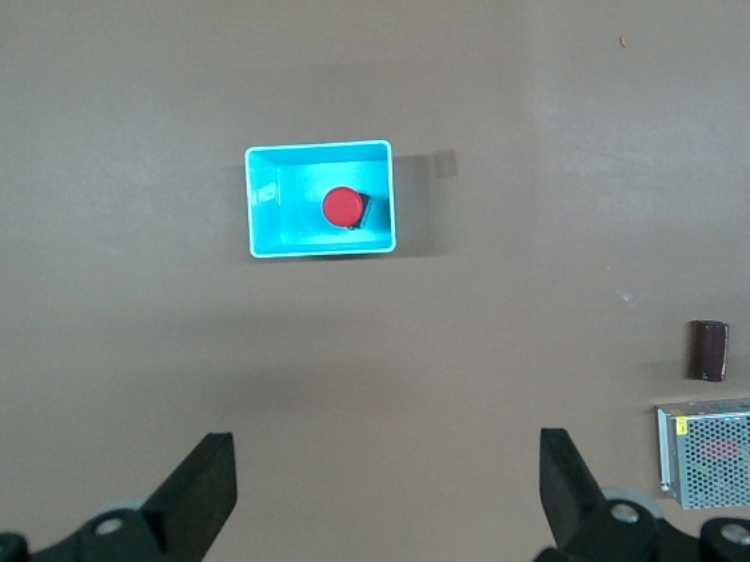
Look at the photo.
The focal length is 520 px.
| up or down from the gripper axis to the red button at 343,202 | up |
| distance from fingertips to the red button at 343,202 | 350 mm |
